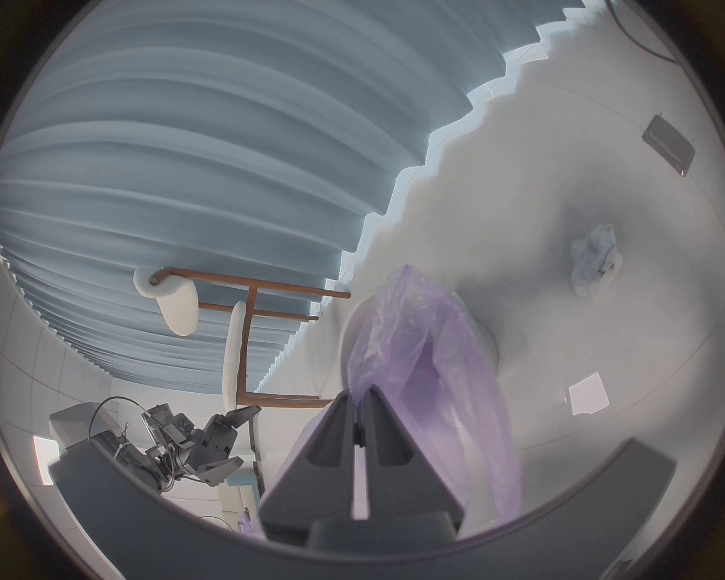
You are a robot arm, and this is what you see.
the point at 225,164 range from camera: 0.457 m
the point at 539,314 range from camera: 0.269 m
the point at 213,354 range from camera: 1.366 m
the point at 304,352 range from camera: 1.163 m
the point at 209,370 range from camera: 1.695 m
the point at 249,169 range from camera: 0.495 m
